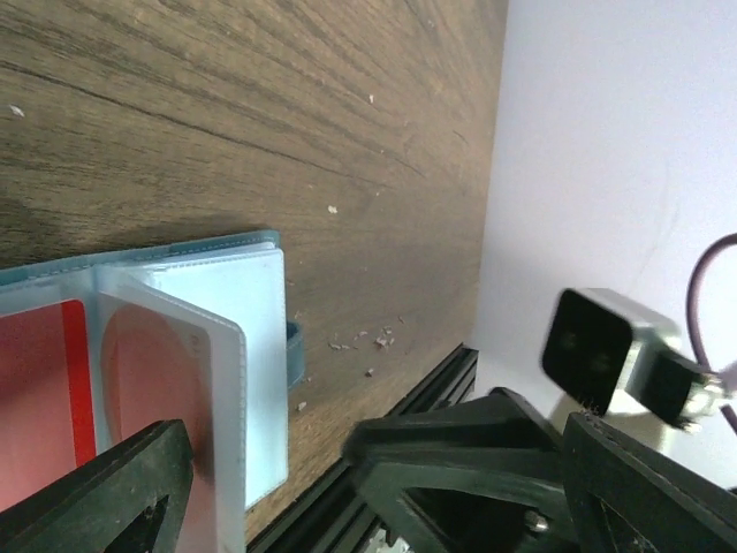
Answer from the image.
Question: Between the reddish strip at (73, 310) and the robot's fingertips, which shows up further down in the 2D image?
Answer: The robot's fingertips are further down in the 2D image.

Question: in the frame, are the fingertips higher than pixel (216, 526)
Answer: Yes.

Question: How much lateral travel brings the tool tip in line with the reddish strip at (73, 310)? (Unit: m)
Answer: 0.073 metres left, approximately.

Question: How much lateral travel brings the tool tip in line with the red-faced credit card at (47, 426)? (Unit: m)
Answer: 0.077 metres left, approximately.

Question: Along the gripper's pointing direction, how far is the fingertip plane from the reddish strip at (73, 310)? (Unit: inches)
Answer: Still 0.9 inches.

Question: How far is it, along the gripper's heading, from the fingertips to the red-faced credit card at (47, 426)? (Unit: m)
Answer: 0.009 metres along the approach axis.

